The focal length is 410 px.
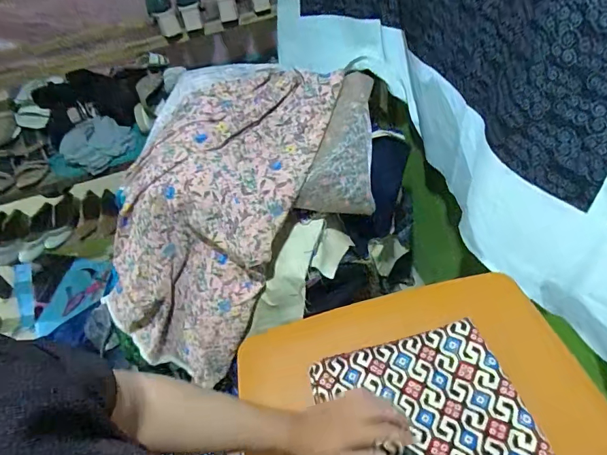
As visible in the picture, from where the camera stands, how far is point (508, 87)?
2.050 ft

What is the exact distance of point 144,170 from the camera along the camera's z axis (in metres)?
0.841

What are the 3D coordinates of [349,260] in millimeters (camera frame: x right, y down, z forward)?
(105, 76, 949)

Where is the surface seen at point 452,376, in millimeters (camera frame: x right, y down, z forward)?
(210, 209, 584)

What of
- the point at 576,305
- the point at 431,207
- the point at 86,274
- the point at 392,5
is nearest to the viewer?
the point at 576,305

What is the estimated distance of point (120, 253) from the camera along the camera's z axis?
0.889m

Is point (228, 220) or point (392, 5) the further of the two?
point (392, 5)

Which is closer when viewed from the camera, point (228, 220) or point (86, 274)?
point (228, 220)

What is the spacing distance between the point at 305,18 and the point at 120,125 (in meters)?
0.633

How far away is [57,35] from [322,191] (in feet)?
3.044

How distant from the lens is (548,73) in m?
0.533

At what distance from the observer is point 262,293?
2.849 ft

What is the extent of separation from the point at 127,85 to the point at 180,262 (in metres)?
0.665

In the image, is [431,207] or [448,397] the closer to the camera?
[448,397]

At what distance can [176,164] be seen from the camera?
79.3 centimetres

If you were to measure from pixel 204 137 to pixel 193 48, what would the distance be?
66.0cm

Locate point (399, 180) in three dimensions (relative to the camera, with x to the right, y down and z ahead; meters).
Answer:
(0.242, -0.118, 1.049)

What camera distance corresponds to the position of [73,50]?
1.151m

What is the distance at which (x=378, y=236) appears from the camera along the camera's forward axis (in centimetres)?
103.6

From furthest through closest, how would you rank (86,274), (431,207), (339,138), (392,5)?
1. (86,274)
2. (431,207)
3. (392,5)
4. (339,138)

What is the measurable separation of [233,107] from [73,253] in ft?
4.070

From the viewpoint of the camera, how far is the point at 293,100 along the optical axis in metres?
0.889

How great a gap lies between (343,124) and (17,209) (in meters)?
1.348
